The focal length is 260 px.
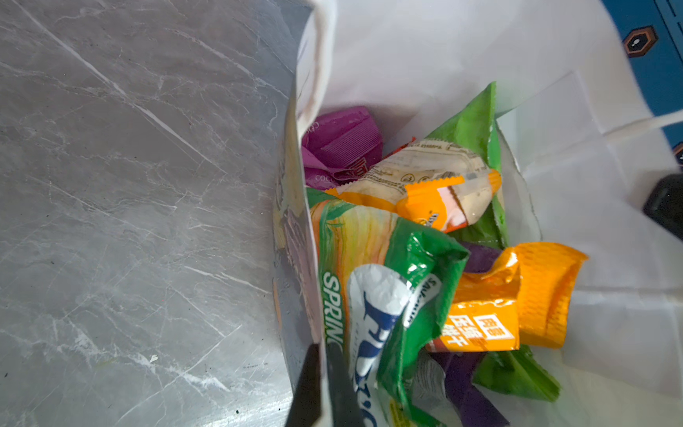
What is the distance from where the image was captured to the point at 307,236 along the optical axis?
0.099m

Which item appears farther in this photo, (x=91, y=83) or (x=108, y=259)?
(x=91, y=83)

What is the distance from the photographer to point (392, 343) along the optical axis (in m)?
0.112

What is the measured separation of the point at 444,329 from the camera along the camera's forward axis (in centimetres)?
13.2

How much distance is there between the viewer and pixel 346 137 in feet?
0.765

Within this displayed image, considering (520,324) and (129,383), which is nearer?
(520,324)

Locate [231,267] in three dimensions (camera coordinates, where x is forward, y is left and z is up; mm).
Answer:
(311, 133, -60)

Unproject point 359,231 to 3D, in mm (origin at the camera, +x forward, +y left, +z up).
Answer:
(121, -7, -7)

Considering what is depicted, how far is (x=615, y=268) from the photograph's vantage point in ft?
0.418

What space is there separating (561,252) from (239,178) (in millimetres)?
317

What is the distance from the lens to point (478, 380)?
15.5 cm

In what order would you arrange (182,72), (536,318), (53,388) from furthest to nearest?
1. (182,72)
2. (53,388)
3. (536,318)

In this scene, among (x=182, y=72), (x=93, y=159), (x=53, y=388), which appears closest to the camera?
(x=53, y=388)

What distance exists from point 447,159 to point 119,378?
359mm

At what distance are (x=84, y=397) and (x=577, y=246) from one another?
1.372ft

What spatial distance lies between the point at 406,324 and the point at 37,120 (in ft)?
1.410

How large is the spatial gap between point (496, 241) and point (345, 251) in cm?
9.9

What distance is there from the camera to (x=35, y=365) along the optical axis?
0.242 metres

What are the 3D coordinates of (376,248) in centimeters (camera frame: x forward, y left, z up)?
(11.2, -1.4, -1.4)

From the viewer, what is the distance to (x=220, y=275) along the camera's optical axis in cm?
30.6

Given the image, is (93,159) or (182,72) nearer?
(93,159)

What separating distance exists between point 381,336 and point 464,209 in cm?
6.8

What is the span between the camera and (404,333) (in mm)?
110
